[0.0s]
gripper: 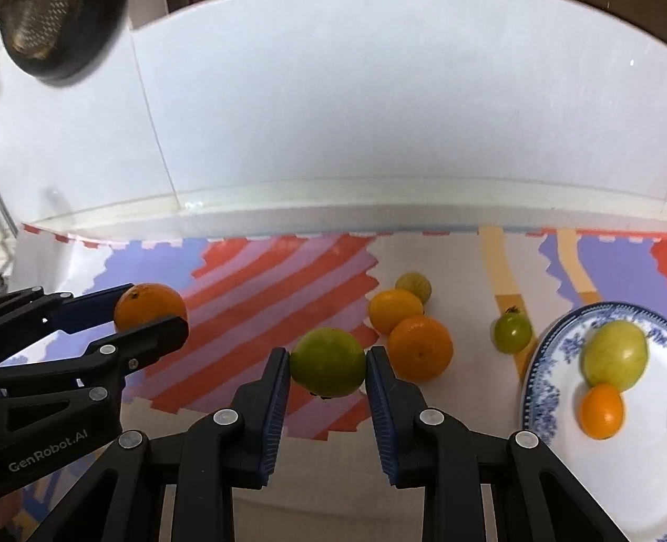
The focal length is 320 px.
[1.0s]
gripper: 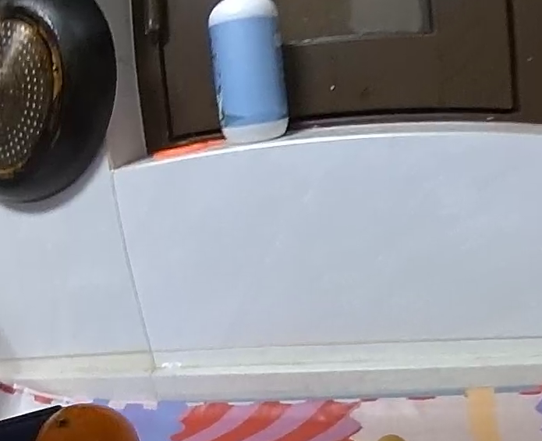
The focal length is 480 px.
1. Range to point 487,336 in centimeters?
38.9 centimeters
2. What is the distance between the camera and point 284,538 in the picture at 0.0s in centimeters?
12.4 centimeters
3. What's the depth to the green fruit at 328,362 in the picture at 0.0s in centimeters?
10.9 centimeters
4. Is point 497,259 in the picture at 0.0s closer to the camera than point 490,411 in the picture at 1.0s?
Yes
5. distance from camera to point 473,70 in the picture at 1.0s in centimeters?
40.7 centimeters
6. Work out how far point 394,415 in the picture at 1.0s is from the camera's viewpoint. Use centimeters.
38.3 centimeters
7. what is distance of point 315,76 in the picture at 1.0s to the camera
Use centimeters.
44.4 centimeters
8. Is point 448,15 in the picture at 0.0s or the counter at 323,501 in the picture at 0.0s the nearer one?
The counter at 323,501 in the picture at 0.0s
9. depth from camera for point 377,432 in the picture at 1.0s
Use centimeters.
37.2 centimeters
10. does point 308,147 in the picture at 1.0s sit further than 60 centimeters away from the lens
No
